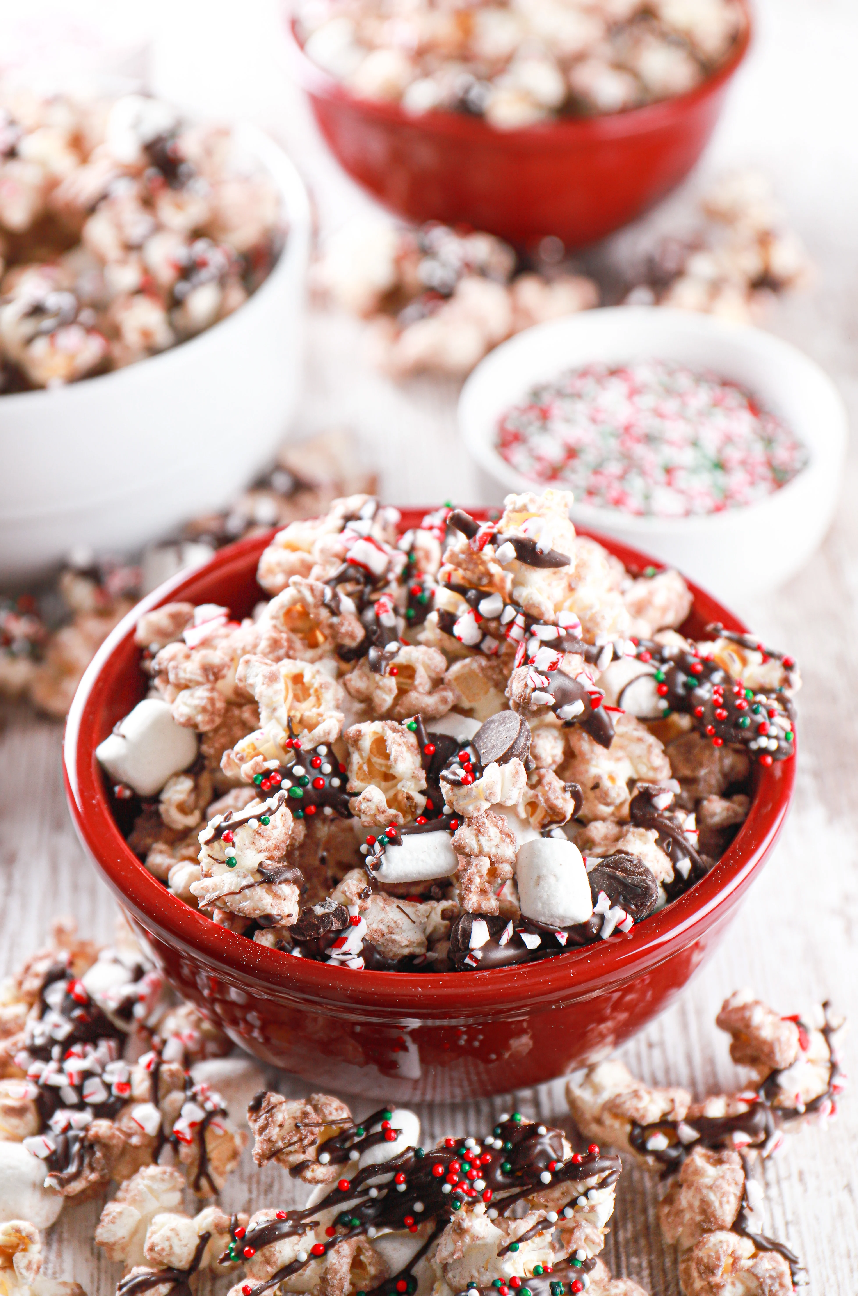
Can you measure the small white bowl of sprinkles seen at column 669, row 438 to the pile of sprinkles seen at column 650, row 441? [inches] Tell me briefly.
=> Best guess: 0.2 in.
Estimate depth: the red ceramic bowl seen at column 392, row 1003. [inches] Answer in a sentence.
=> That's 11.7 in.
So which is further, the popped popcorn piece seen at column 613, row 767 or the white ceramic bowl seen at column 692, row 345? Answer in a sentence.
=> The white ceramic bowl is further.
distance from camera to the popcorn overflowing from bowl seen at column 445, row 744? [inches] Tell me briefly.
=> 12.4 in or so.
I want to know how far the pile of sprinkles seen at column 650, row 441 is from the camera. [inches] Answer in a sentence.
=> That's 17.5 in.
